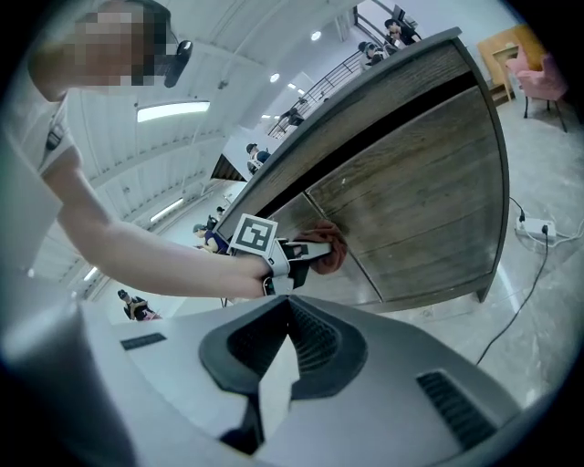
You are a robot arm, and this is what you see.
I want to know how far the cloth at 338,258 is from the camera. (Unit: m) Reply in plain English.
Looking through the camera, the cloth at 338,258 is about 0.27 meters away.

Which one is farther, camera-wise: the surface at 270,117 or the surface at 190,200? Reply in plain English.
Ranking the surface at 270,117 and the surface at 190,200 by depth, the farther comes out as the surface at 190,200.

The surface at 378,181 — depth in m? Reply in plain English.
The camera is separated from the surface at 378,181 by 0.20 meters.

